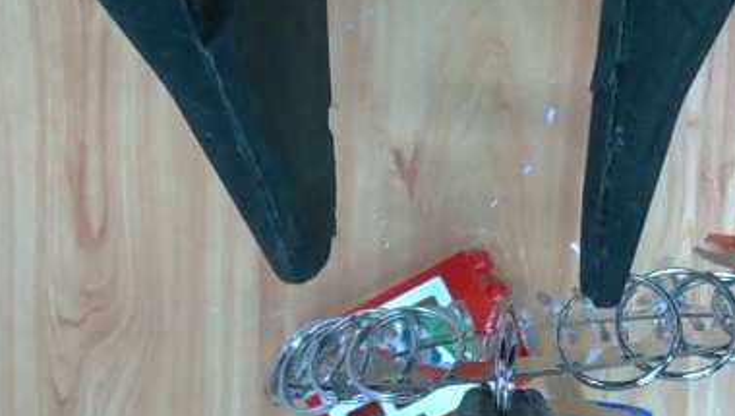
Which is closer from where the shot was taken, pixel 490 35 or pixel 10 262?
pixel 490 35

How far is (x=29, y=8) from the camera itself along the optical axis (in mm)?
451

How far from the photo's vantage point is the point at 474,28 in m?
0.389

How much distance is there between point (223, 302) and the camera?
0.421 metres

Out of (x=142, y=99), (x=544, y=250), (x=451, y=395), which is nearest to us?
(x=451, y=395)

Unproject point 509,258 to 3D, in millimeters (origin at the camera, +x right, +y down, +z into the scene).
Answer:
(66, 23, 383)

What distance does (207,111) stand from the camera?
0.105 meters

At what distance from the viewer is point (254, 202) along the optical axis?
11.5 cm

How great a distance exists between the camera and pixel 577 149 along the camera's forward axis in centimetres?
37.5

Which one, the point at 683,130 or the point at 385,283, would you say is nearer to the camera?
the point at 683,130

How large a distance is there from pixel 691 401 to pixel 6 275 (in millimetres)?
343

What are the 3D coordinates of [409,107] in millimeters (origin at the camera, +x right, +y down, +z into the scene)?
(21, -46, 397)

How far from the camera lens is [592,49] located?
375mm

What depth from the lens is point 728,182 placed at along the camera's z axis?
0.356m

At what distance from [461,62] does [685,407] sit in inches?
7.42

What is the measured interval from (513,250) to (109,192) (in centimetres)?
20.1

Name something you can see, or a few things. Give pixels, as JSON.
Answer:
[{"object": "brick", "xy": [451, 291]}, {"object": "keyring", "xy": [683, 329]}]

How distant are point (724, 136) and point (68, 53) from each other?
315mm
